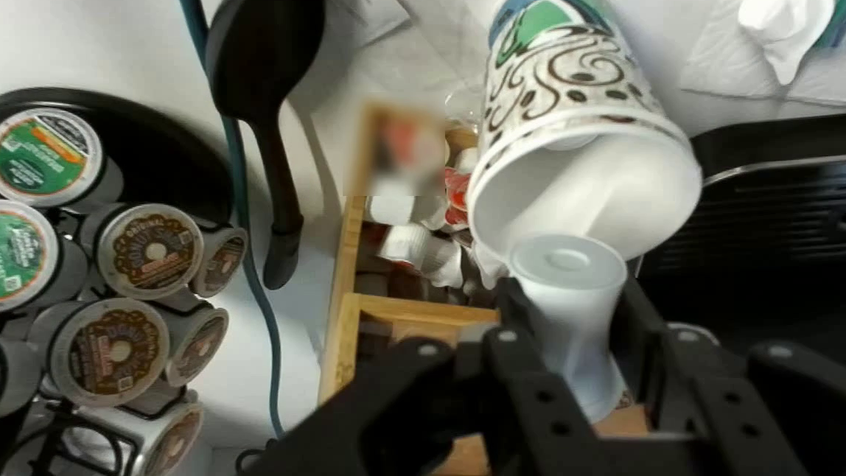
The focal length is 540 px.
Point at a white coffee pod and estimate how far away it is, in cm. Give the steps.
Pixel: (97, 340)
Opposite edges: (95, 301), (105, 406)
Apparent size = √((105 - 95)² + (406 - 301)²) = 105 px
Actual size ≈ 4.9 cm
Depth = focal length · actual size / apparent size = 540 · 4.9 / 105 = 25.2 cm
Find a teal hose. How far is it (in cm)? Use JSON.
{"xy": [238, 153], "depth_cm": 32.5}
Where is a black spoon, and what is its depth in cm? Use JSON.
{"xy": [267, 24], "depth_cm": 24.4}
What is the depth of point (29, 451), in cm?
24.8
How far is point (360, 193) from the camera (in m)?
0.292
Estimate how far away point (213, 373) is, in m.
0.655
